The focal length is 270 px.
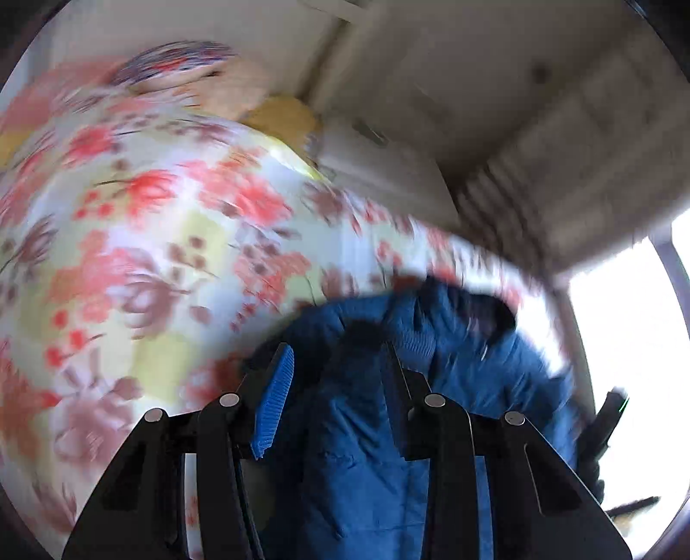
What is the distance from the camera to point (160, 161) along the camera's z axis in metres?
0.193

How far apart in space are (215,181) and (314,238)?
0.428ft

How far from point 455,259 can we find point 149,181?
0.448m

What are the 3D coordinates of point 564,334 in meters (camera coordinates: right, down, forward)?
(0.615, 0.141, 0.557)

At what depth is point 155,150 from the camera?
192 millimetres

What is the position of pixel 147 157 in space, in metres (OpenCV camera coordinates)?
(-0.196, -0.125, 0.184)

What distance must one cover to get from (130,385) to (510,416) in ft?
0.695

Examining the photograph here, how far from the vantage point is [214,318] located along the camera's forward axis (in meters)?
0.204

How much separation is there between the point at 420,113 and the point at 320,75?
1.347 ft

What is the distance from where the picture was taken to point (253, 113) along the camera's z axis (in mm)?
620

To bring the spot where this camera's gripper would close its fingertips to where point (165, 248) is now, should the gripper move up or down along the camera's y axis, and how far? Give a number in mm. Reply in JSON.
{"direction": "up", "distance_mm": 65}

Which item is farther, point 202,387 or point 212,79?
point 212,79

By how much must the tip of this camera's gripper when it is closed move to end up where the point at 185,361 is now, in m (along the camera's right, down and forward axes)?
(-0.124, 0.024, 0.041)

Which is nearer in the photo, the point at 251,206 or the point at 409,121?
the point at 251,206

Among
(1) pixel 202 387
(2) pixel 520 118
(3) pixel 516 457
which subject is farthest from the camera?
(2) pixel 520 118

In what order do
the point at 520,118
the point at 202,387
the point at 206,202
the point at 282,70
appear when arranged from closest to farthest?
the point at 202,387 → the point at 206,202 → the point at 282,70 → the point at 520,118

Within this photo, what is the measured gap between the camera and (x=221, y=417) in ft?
0.217

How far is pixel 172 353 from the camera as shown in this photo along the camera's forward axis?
0.165m

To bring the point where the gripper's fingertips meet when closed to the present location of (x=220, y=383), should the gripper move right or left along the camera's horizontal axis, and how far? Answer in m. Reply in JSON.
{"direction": "left", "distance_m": 0.102}

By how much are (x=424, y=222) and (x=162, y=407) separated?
85.4 cm

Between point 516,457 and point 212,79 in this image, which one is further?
point 212,79

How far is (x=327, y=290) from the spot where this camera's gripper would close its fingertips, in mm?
153

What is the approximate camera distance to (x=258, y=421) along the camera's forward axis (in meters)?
0.070

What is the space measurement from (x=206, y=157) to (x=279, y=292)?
0.169 meters

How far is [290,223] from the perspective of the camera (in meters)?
0.299

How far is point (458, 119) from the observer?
860 millimetres

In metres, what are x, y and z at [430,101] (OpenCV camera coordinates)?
(0.319, -0.705, 0.805)
